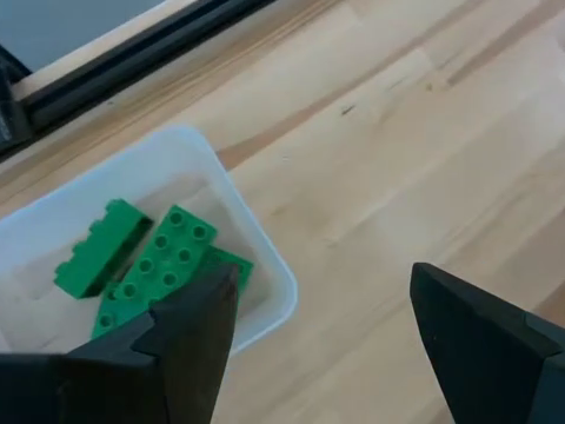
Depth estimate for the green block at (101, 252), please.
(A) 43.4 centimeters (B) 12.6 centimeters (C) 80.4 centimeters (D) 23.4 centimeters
D

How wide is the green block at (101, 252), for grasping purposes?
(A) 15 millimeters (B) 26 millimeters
B

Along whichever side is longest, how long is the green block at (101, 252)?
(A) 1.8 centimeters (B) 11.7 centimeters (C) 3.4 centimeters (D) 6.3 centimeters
D

